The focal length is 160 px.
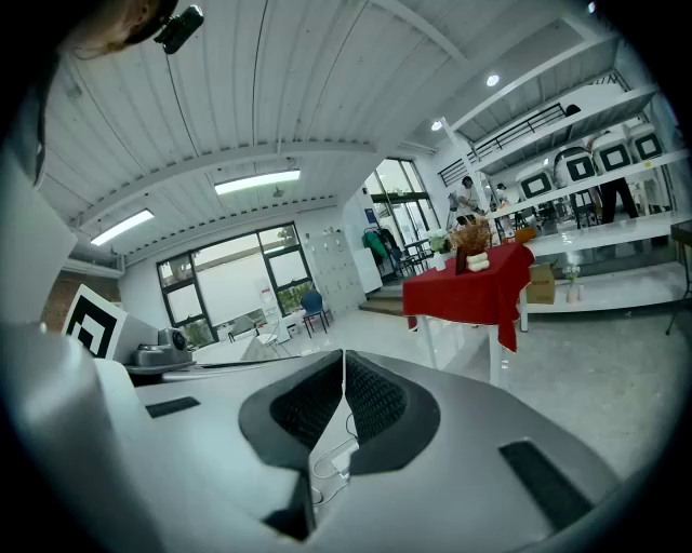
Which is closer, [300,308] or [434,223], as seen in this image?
[300,308]

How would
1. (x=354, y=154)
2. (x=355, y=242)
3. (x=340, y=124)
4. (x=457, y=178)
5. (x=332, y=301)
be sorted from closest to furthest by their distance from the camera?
(x=340, y=124) < (x=354, y=154) < (x=332, y=301) < (x=355, y=242) < (x=457, y=178)

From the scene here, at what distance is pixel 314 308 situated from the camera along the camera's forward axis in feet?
9.989

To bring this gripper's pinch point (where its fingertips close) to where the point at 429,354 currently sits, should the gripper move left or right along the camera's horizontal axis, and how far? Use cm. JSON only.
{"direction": "right", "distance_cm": 60.1}

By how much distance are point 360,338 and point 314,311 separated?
1.181m

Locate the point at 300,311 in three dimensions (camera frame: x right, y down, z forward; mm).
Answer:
(-978, 800, 3285)

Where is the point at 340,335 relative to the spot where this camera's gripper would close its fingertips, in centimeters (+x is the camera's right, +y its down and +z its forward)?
(-10.9, 94.3, 241.8)

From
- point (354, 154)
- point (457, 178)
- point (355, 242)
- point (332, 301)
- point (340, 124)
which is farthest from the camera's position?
point (457, 178)

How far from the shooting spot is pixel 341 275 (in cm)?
353.4

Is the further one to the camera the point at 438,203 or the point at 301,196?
the point at 438,203

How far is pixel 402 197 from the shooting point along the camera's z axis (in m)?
5.535

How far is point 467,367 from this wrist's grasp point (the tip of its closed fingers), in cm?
138.1

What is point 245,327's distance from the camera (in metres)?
2.561

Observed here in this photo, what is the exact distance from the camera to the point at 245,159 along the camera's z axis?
5.205ft

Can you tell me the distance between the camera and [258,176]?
5.905 feet

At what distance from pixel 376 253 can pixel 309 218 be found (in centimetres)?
188.4

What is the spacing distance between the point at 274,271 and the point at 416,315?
3.368m

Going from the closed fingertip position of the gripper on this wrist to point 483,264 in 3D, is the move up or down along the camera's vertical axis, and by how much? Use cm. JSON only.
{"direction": "up", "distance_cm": 9.5}

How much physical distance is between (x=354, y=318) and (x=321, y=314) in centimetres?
67.4

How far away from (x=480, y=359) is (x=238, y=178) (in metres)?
3.109

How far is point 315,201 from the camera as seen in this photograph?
12.540 feet

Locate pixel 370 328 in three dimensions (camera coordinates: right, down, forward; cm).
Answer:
(34.8, 84.8, 240.5)

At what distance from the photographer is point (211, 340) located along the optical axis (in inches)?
113.46

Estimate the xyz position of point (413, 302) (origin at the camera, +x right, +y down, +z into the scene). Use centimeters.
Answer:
(43.9, 19.9, 103.7)

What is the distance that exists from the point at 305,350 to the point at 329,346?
0.407 m

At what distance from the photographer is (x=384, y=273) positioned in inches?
166.74

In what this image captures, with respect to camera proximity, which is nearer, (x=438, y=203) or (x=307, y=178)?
(x=307, y=178)
